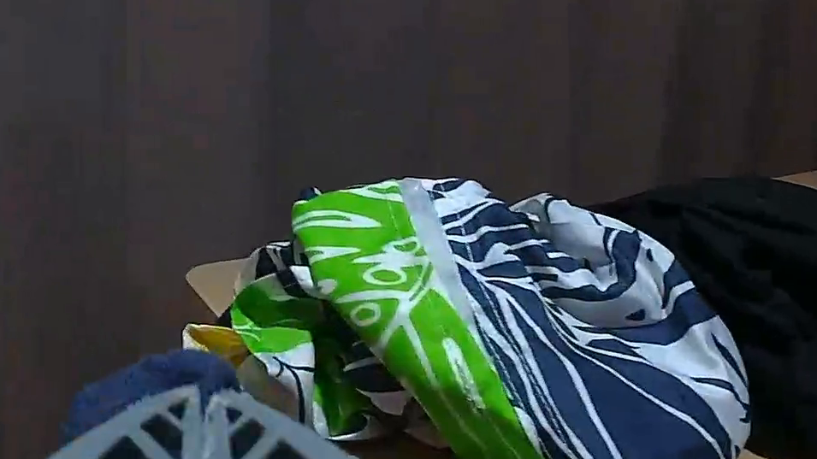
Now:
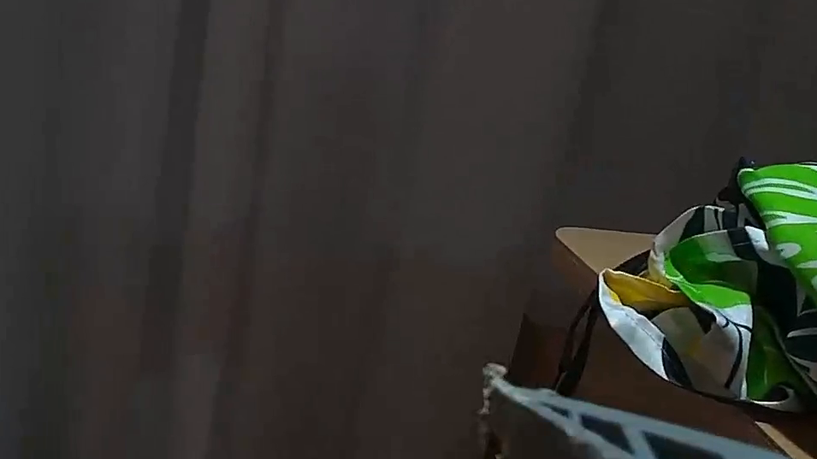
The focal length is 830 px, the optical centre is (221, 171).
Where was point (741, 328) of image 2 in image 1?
[298, 370]
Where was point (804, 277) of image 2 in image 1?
[345, 311]
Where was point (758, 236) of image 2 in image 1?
[303, 274]
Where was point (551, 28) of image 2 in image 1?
[232, 46]
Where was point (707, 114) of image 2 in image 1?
[397, 98]
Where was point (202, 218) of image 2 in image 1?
out of view
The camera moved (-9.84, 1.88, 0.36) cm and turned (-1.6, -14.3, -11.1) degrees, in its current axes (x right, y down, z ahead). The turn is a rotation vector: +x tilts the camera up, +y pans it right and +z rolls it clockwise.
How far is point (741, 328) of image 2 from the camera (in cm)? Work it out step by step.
In image 1: (298, 370)
Lens distortion: too large to triangulate
Estimated depth ~ 28.3 cm
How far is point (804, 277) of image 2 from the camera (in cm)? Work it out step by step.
In image 1: (345, 311)
Lens distortion: too large to triangulate
Estimated depth ~ 26.9 cm
